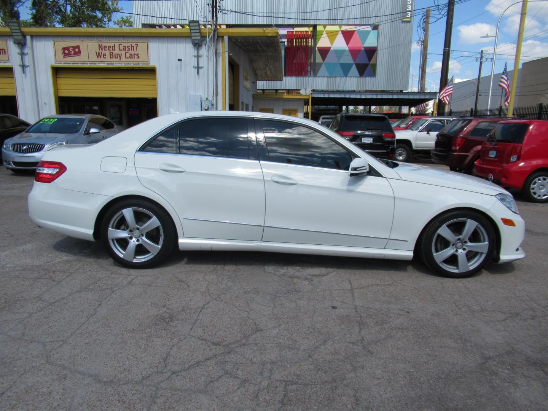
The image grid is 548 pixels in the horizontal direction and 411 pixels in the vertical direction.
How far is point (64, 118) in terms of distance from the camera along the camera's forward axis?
1129 cm

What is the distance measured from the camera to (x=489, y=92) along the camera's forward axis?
38.4 meters

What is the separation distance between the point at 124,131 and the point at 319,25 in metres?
30.5

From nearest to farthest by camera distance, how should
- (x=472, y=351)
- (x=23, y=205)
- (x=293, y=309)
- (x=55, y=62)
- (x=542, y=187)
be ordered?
1. (x=472, y=351)
2. (x=293, y=309)
3. (x=23, y=205)
4. (x=542, y=187)
5. (x=55, y=62)

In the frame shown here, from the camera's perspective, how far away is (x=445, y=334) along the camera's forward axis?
307 cm

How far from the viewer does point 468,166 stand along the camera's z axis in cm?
1070

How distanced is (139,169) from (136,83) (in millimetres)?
13069

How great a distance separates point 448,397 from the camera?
2385mm

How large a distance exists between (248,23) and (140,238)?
31401 mm

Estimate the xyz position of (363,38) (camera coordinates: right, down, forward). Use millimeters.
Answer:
(6934, -12966, 31438)

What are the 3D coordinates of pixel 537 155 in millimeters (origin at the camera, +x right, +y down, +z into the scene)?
(5371, -1014, 8258)

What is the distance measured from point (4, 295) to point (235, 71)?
1551cm

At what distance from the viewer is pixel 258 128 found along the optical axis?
414 centimetres

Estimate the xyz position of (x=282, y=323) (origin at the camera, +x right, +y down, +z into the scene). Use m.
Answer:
(0.07, 0.92, 3.17)

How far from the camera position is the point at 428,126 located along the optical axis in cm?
1609

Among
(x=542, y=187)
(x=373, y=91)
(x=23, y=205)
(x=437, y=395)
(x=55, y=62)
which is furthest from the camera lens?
(x=373, y=91)

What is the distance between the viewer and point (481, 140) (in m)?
10.7

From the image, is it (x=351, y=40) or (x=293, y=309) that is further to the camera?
(x=351, y=40)

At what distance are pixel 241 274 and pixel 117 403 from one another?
1.97m

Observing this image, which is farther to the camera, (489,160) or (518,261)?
(489,160)

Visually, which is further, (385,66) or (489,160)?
(385,66)

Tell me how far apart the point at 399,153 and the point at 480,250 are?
1233 cm

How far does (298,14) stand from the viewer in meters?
31.3
